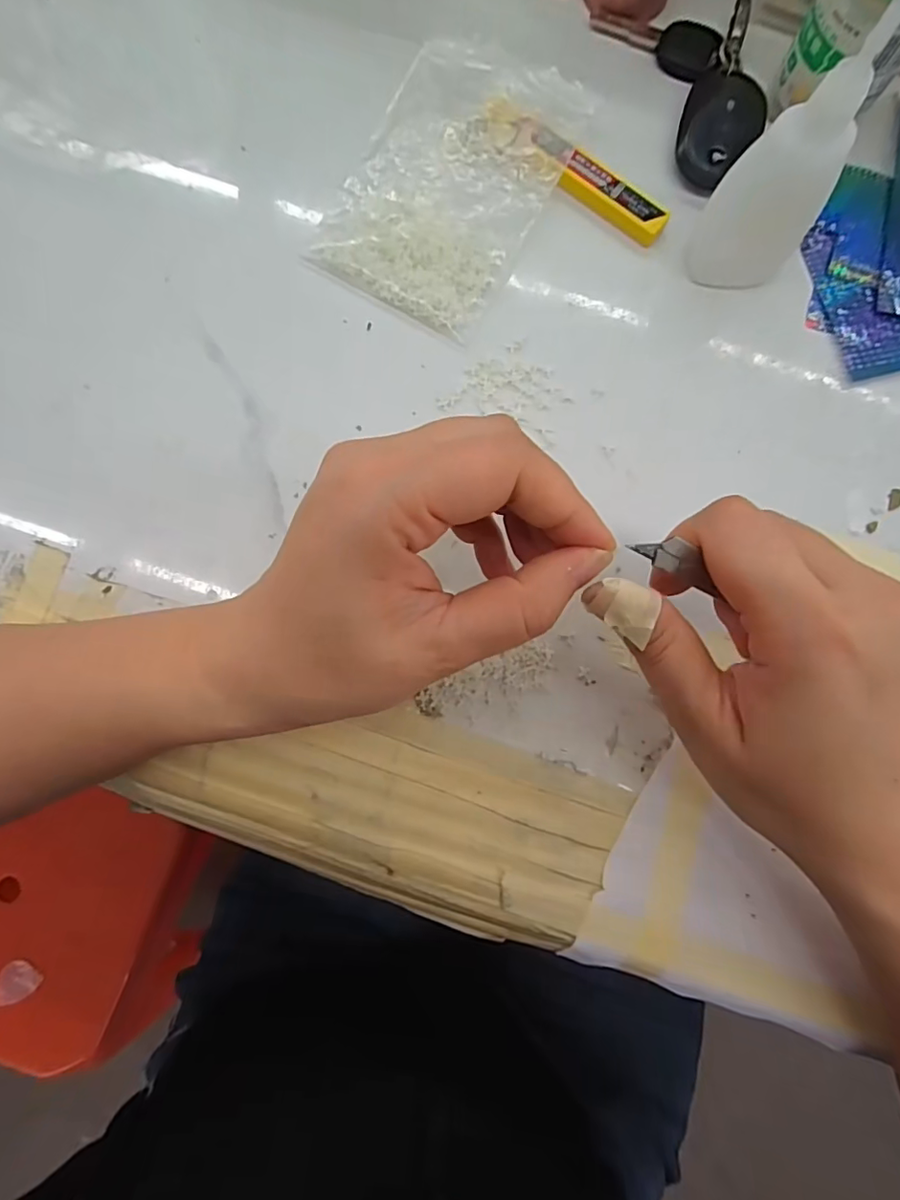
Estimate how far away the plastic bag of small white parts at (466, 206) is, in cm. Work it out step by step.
Opposite edges: (533, 66), (398, 312)
Actual size ≈ 13.0 cm
Size in the image = √((533 - 398)² + (312 - 66)²) = 281 px
Focal length ≈ 540 px
Distance from the camera = focal length × actual size / size in the image = 540 × 13.0 / 281 = 25.0 cm
